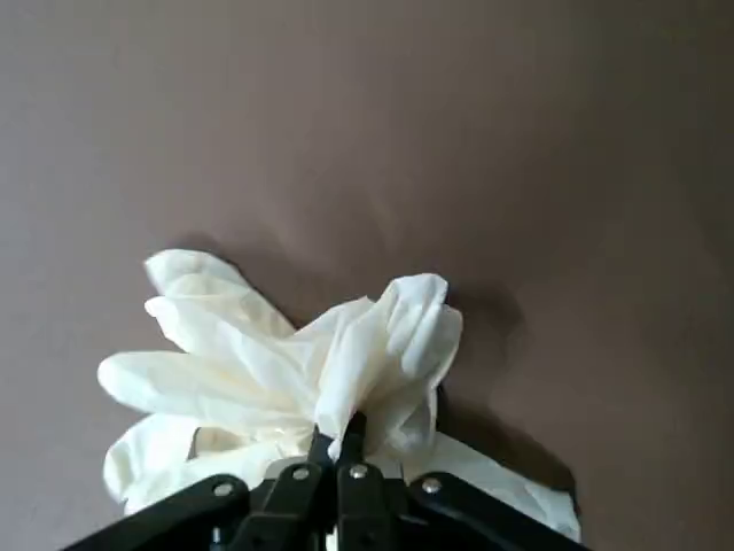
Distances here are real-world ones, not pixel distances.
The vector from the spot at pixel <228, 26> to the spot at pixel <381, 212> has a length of 3.5 inches.
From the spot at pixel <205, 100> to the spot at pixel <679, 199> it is 7.6 inches.
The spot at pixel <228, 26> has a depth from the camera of 6.5 inches.
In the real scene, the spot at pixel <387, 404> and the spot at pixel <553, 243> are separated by 3.6 inches, point to point.
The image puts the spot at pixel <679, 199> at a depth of 7.1 inches.
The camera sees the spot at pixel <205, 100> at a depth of 6.5 inches.
